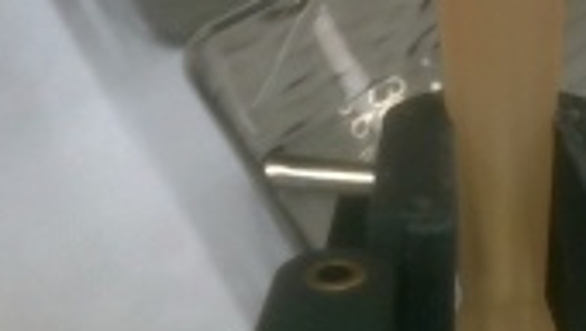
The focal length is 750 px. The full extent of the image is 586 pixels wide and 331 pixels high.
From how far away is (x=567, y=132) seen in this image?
2.99 inches

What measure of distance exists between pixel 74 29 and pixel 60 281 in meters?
0.09

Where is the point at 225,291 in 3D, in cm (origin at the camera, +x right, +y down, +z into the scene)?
(-1.9, 3.8, 24.1)

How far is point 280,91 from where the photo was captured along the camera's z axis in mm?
226

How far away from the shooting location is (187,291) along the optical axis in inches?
9.54

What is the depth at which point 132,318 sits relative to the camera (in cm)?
24.2

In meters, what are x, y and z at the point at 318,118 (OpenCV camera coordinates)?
(0.009, -0.016, 0.252)

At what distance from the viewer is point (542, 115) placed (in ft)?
0.25

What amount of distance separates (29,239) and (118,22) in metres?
0.08

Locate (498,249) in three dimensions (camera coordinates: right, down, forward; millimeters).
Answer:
(22, 9, 78)

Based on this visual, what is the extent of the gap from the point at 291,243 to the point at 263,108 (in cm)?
4.1

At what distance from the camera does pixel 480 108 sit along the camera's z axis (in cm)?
7.5

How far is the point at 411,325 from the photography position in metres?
0.07

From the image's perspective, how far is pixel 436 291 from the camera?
2.67 inches

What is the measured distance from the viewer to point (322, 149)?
25.2cm
